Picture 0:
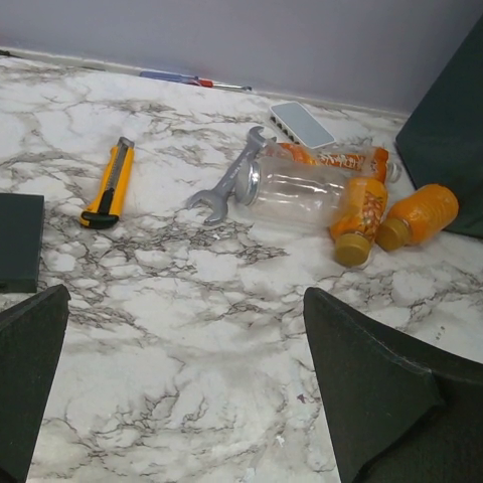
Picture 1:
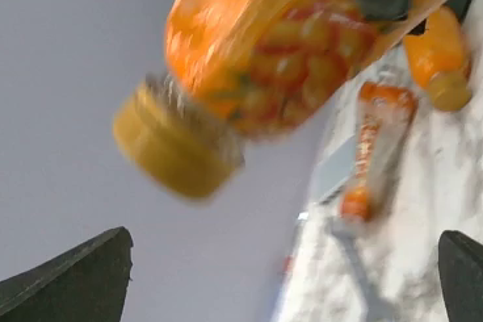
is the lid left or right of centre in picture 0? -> right
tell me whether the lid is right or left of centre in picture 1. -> left
